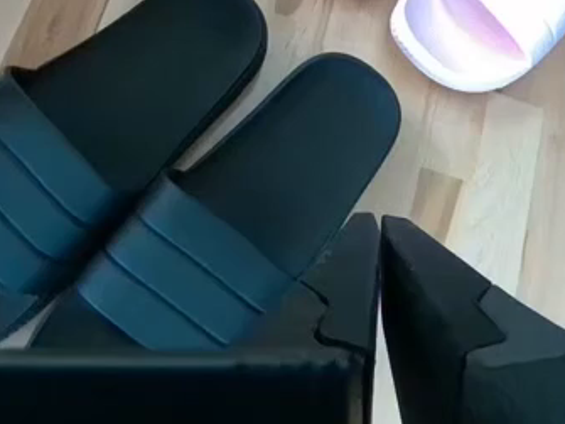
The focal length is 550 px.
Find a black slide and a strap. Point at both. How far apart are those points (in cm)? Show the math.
Black slide: pixel (17, 193), depth ~ 25.8 cm
Strap: pixel (208, 282), depth ~ 26.6 cm
Offset across the image ~ 9.9 cm
Depth offset = 26.6 - 25.8 = 0.8 cm
Straight-line distance = sqrt(offset across the image**2 + depth offset**2) = sqrt(9.9**2 + 0.8**2) = 9.9 cm
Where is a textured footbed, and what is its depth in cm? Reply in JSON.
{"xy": [137, 90], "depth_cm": 30.6}
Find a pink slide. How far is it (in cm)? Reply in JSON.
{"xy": [486, 12], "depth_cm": 37.3}
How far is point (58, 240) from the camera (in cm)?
26.2
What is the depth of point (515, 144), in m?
0.39
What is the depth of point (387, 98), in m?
0.35
